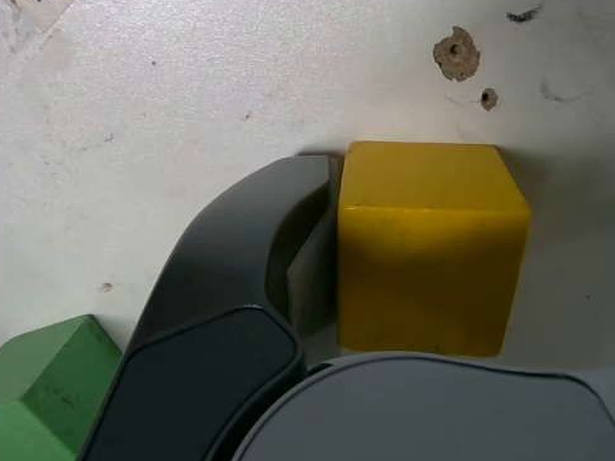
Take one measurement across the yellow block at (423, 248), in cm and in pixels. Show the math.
True span ≈ 3.9 cm
Edges: (338, 245), (521, 252)
Span in the image = sqrt((521 - 338)^2 + (252 - 245)^2) = 183 px
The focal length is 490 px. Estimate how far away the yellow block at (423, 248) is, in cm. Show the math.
Depth = focal length * true span / span in the image = 490 * 3.9 / 183 = 10.4 cm
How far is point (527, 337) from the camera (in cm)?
15.9
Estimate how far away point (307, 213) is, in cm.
10.8
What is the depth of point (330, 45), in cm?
12.2
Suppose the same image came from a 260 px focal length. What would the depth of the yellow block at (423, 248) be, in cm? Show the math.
Depth = focal length * true span / span in the image = 260 * 3.9 / 183 = 5.5 cm
